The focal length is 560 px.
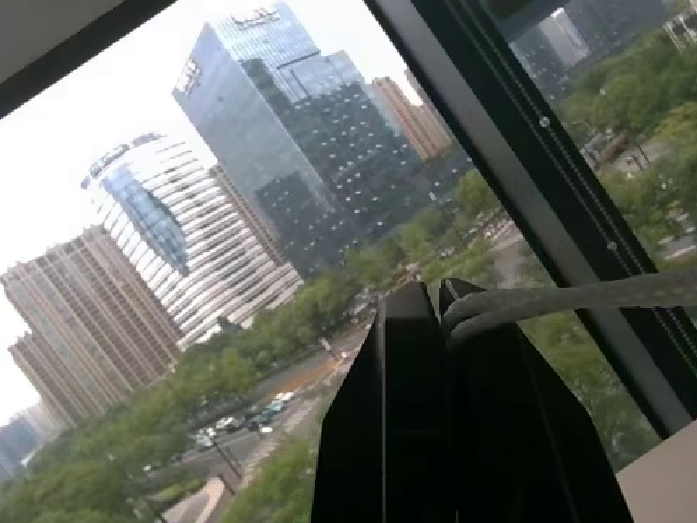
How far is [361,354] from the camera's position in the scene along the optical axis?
74mm

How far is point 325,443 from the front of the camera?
0.065m

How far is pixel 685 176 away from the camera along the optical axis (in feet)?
2.836

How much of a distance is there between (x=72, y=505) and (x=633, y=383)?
3.144ft

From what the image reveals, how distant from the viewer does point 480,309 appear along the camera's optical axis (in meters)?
0.076

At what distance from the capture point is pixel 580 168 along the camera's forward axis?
798 millimetres

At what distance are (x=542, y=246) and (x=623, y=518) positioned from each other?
0.874 meters

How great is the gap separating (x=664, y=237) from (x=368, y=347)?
935 millimetres

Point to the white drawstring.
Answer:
[662,288]

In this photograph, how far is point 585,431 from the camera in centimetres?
6.3

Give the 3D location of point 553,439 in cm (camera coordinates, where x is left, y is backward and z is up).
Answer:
(-2.3, -6.0, -2.0)

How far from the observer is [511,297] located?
7.8 cm

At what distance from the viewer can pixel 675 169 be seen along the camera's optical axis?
861 millimetres

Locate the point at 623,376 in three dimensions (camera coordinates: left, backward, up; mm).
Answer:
(-449, -868, -189)

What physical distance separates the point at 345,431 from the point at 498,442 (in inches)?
0.70
